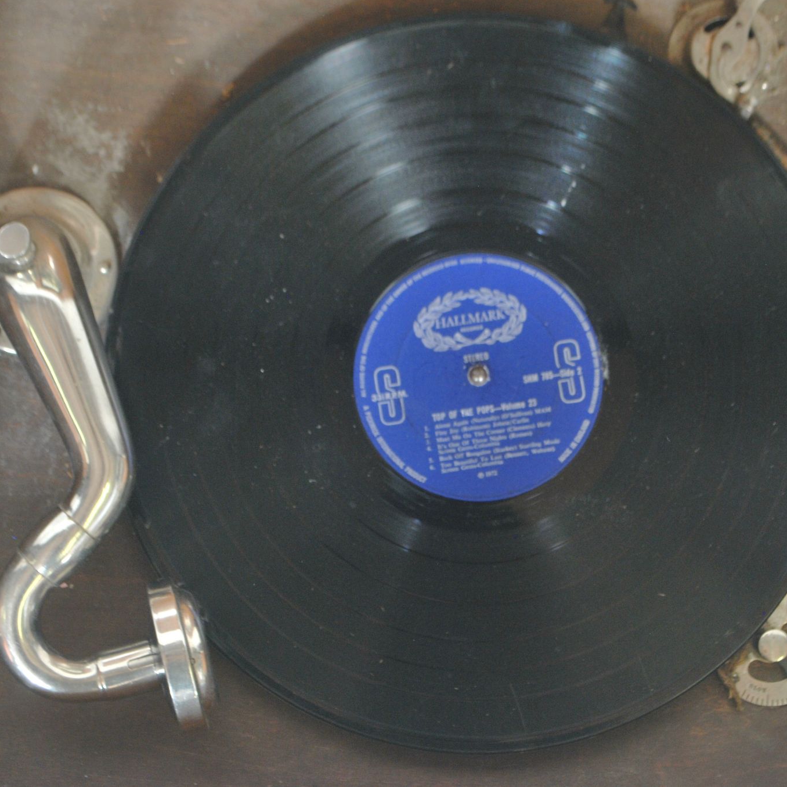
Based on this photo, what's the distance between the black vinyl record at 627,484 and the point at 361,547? 4.4 inches
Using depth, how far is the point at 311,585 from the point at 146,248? 5.9 inches
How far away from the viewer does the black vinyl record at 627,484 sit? 19.4 inches
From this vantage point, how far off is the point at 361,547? 19.3 inches
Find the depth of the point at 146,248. 18.5 inches
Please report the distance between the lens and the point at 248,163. 18.5 inches
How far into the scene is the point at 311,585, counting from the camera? 19.2 inches
